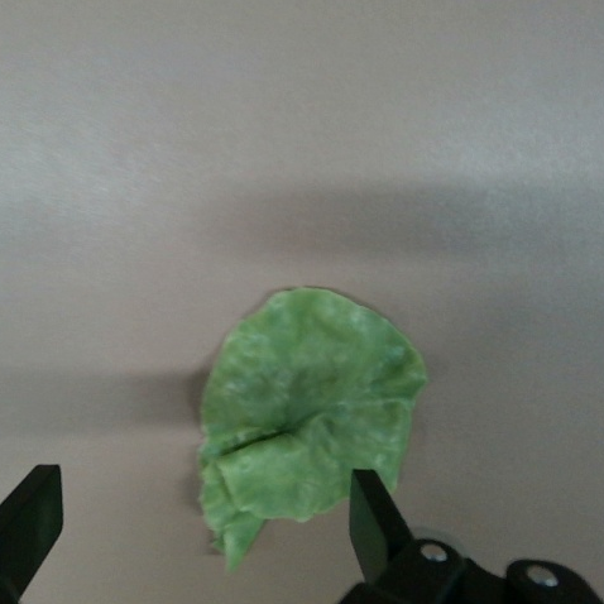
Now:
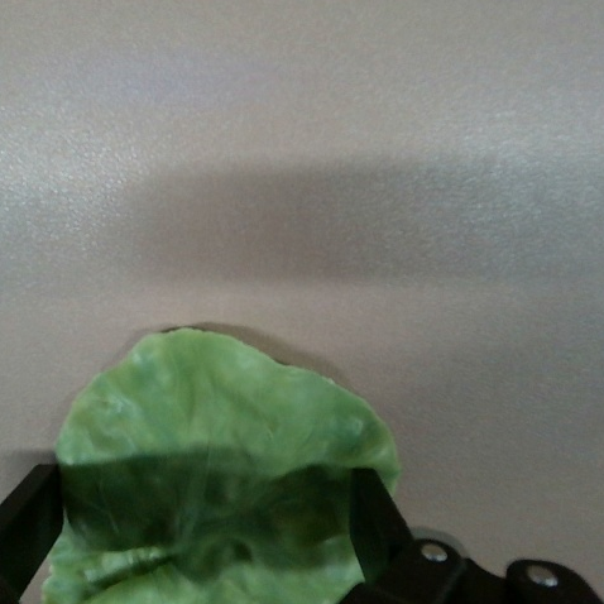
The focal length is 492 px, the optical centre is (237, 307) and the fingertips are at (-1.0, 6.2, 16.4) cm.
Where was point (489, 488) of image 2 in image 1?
[480, 392]
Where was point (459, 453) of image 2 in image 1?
[463, 370]
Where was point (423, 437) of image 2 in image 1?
[441, 359]
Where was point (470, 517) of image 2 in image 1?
[468, 411]
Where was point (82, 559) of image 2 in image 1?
[227, 433]
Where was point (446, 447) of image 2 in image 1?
[455, 366]
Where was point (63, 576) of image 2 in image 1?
[213, 444]
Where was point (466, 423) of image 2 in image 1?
[468, 351]
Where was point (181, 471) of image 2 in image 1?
[292, 376]
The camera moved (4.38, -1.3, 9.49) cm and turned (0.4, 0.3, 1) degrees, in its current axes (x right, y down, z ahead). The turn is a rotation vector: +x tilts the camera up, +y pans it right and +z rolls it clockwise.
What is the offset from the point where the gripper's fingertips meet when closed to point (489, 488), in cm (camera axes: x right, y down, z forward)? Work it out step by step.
Same point in image 1: (480, 392)
Lens distortion: small
Without the rotation = (480, 392) rotated by (-0.4, -0.3, -1) degrees = (479, 391)
Parallax in y = 391 - 488 = -97 px
Pixels from centre = 391 - 307 = 84 px
Depth = (focal length · move down - pixels from centre · move ahead) / parallax = (492 · (-1.3) - 84 · 9.49) / (-97) = (-639.6 - 797.16) / (-97) = -1436.76 / (-97) = 14.8 cm
Right of the camera = (x - centre x) · depth / focal length = (489 - 237) · 14.8 / 492 = 7.6 cm
Down from the camera = (y - centre y) · depth / focal length = (488 - 307) · 14.8 / 492 = 5.4 cm
From the fingertips = (right, down, depth) - fingertips = (7.6, 5.4, 14.8) - (-1.0, 6.2, 16.4) = (8.6, -0.8, -1.6) cm
Is that point where the fingertips would close? no
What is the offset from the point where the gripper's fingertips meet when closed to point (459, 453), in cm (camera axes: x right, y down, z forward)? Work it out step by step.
Same point in image 1: (463, 370)
Lens distortion: small
Without the rotation = (463, 370) rotated by (-0.4, -0.3, -1) degrees = (461, 369)
Parallax in y = 369 - 453 = -84 px
Pixels from centre = 369 - 307 = 62 px
Depth = (focal length · move down - pixels from centre · move ahead) / parallax = (492 · (-1.3) - 62 · 9.49) / (-84) = (-639.6 - 588.38) / (-84) = -1227.98 / (-84) = 14.6 cm
Right of the camera = (x - centre x) · depth / focal length = (459 - 237) · 14.6 / 492 = 6.6 cm
Down from the camera = (y - centre y) · depth / focal length = (453 - 307) · 14.6 / 492 = 4.3 cm
From the fingertips = (right, down, depth) - fingertips = (6.6, 4.3, 14.6) - (-1.0, 6.2, 16.4) = (7.6, -1.9, -1.8) cm
Is that point where the fingertips would close? no
